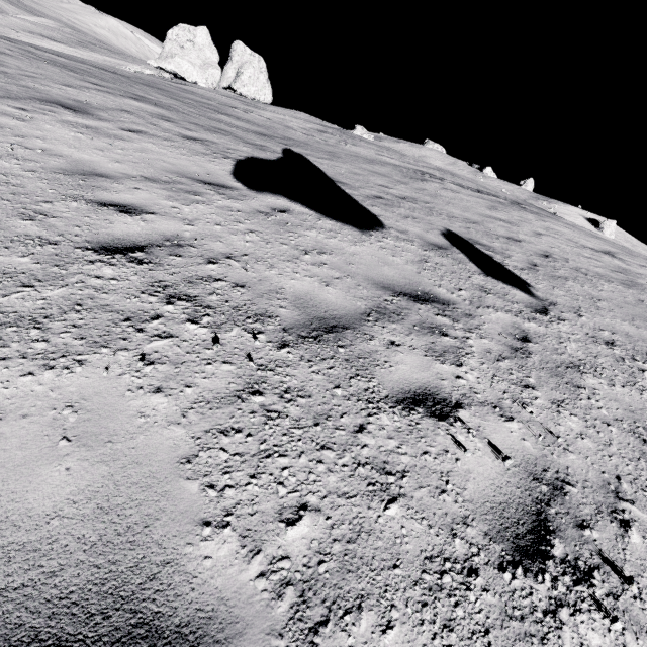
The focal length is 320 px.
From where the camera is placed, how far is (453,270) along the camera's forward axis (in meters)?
5.53

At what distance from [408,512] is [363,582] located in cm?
49

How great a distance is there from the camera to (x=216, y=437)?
1.95 metres

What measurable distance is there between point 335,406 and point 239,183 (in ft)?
16.8

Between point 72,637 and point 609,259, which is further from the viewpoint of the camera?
point 609,259

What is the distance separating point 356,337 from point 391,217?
4.84 meters

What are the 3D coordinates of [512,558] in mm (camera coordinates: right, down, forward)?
(1087, 1355, 1865)

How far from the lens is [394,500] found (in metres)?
1.95

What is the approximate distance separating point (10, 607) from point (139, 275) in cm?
240

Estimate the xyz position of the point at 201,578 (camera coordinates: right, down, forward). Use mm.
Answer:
(-532, 1116, 1414)

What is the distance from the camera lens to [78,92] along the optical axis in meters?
8.19

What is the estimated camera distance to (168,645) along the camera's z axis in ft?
4.04

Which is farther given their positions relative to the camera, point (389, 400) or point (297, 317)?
point (297, 317)

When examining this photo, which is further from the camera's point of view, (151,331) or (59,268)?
(59,268)

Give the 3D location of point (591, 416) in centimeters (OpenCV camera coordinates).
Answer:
(267, 92, 322)

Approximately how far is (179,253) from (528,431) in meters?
3.79

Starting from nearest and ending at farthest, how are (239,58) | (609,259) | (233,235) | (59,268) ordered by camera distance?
(59,268) < (233,235) < (609,259) < (239,58)

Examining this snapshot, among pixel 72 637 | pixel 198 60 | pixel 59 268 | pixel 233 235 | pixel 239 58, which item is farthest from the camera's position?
pixel 239 58

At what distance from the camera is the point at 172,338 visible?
2494 mm

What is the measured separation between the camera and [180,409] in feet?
6.66

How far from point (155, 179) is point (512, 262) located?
7.06 m

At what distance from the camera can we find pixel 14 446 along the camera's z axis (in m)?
1.62

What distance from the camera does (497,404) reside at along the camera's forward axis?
9.70 ft
